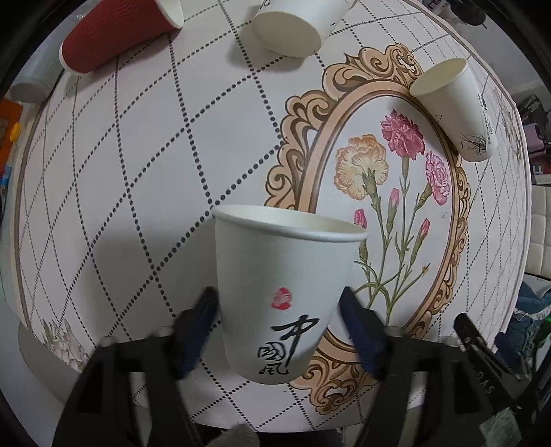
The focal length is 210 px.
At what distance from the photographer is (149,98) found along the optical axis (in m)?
0.118

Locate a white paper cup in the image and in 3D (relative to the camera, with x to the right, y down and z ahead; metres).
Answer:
(282, 292), at (0.002, 0.022, 0.075)

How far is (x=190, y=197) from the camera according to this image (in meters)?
0.131

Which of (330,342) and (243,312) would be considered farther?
(330,342)

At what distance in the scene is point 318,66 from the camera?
0.429 ft

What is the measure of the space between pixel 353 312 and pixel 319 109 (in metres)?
0.136

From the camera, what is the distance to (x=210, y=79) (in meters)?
0.123

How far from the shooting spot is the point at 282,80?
0.129 meters

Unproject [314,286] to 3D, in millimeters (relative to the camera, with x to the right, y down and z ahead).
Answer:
(14, 20, 77)

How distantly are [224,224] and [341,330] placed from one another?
131 mm

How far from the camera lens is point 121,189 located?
0.405 feet

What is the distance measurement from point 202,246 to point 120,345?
0.276 feet

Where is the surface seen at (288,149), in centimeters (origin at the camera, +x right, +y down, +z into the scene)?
(0.8, -5.7, 13.5)

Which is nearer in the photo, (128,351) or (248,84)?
(128,351)

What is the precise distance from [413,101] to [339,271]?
189mm

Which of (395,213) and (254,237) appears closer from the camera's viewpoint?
(254,237)

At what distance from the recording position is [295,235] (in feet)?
0.224

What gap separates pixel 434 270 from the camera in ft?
0.523
